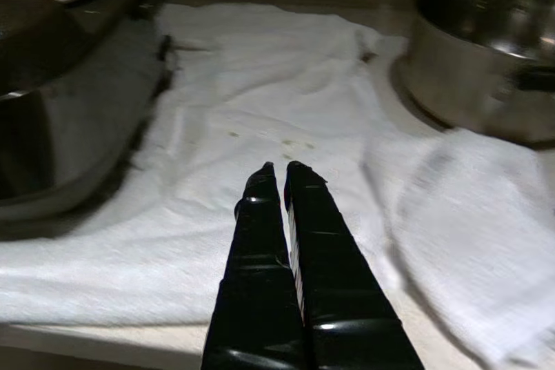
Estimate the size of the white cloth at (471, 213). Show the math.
Real size ≈ 20.3 cm
Edge pixels: (426, 138), (552, 345)
Apparent size = √((552 - 426)² + (345 - 138)²) = 242 px
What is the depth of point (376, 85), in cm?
60.4
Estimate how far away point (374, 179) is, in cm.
44.4
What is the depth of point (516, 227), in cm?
34.8
